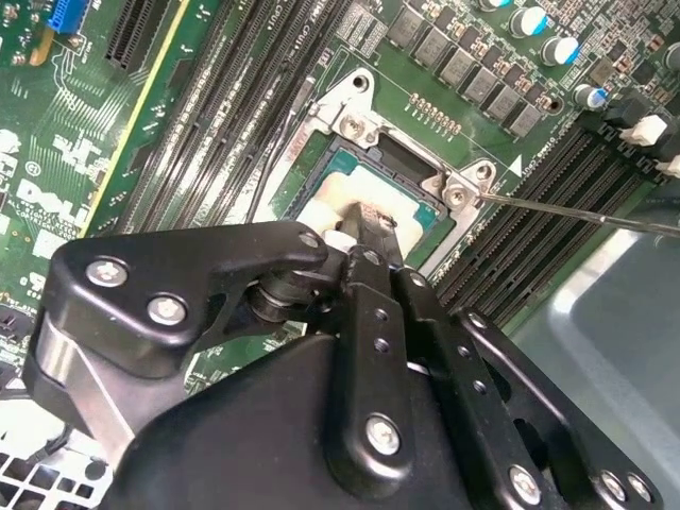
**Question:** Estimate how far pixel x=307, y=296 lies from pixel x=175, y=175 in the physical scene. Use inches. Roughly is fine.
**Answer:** around 3 in

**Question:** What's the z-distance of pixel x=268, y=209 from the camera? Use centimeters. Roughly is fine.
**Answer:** around 16 cm

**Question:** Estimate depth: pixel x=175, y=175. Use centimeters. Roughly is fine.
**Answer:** around 15 cm

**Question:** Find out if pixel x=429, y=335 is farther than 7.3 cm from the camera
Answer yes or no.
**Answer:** yes

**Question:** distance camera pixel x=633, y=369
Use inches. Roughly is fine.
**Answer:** around 6 in

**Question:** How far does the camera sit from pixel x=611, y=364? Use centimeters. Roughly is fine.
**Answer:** around 15 cm

